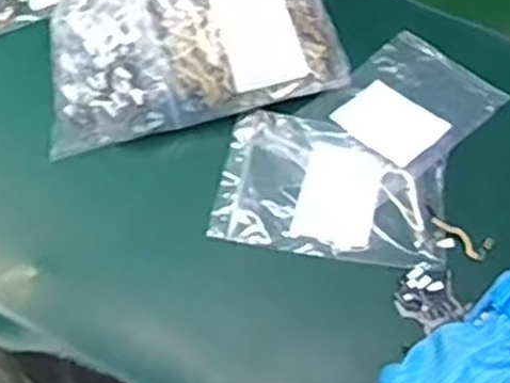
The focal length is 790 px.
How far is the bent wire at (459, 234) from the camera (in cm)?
50.9
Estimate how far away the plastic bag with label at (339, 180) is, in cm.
52.3
